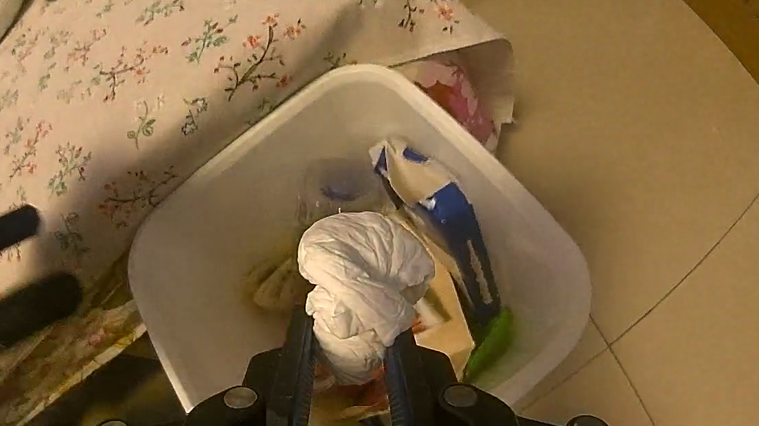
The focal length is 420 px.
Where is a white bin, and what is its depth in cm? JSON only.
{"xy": [233, 211], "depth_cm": 30.6}
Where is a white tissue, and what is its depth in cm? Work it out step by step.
Pixel: (367, 267)
Endpoints: (308, 312), (434, 269)
Span in pixels = √((434 − 308)² + (312 − 269)²) = 133 px
Real span ≈ 3.9 cm
Depth = focal length × real span ÷ span in pixels = 420 × 3.9 ÷ 133 = 12.3 cm
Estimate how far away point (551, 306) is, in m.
0.215
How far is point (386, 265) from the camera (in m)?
0.119
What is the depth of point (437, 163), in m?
0.274
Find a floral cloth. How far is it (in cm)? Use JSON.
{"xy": [123, 81], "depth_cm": 26.0}
